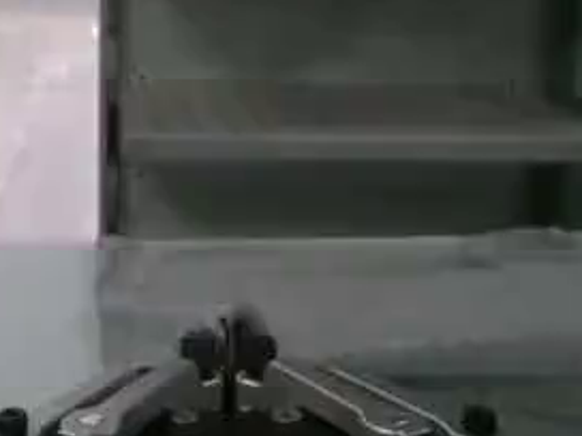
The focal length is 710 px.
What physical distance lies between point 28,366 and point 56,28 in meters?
1.299

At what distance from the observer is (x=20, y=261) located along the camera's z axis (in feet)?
1.594

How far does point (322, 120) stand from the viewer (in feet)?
4.054

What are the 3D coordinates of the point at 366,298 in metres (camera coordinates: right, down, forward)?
(0.049, 0.053, 0.493)

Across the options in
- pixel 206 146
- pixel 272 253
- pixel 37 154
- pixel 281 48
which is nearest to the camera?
pixel 272 253

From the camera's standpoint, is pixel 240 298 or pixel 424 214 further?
pixel 424 214

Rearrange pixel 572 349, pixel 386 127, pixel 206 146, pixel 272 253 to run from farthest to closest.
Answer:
pixel 386 127, pixel 206 146, pixel 272 253, pixel 572 349

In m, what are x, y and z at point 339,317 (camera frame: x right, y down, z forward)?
(0.028, 0.062, 0.463)

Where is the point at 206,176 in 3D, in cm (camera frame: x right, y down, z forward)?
(-18.0, -8.8, 146.5)

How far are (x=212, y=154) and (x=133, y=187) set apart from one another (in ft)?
1.352

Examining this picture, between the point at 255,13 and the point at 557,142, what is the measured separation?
0.602 metres

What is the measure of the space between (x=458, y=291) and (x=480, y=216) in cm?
117.3

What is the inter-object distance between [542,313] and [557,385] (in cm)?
8.7

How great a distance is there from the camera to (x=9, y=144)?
1.576 metres

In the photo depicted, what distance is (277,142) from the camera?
3.626ft

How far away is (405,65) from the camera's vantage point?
5.002ft

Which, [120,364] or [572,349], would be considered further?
[572,349]

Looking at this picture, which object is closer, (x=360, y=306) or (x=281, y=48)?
(x=360, y=306)

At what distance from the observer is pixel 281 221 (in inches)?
60.67

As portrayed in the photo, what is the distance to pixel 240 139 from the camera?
1093mm

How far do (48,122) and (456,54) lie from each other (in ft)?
3.013

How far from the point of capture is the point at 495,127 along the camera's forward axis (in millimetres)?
1282

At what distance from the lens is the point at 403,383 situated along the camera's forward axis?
0.402 meters
